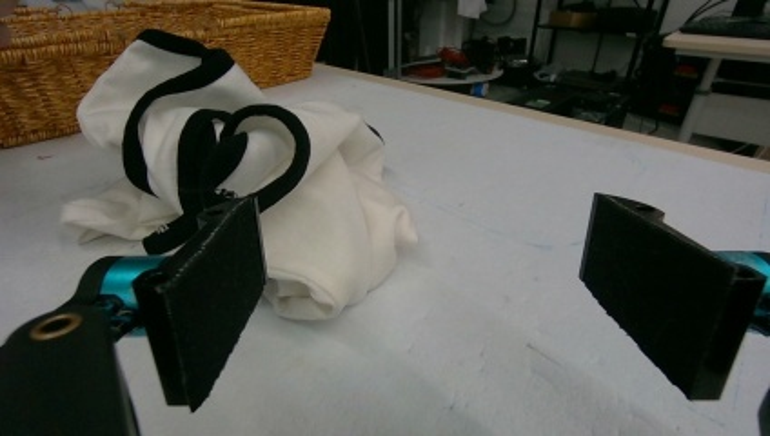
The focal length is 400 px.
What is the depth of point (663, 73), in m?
2.16
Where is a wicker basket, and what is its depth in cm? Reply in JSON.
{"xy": [66, 48], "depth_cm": 32.5}
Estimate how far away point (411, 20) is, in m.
2.81
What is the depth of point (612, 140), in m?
0.34
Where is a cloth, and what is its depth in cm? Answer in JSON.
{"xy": [338, 226], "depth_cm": 17.4}
